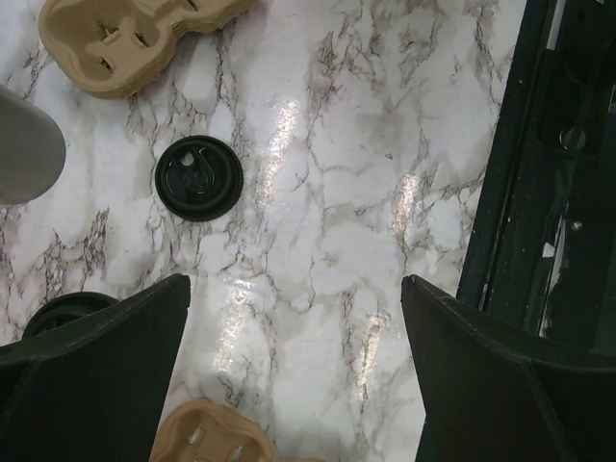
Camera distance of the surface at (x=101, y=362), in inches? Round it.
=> 3 inches from the camera.
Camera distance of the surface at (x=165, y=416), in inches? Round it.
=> 15 inches from the camera.
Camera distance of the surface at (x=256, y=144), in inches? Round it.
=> 16 inches from the camera.
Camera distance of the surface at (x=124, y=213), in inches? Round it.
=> 15 inches from the camera.
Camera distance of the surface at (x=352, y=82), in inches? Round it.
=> 16 inches from the camera.
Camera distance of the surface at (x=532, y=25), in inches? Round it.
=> 17 inches from the camera.
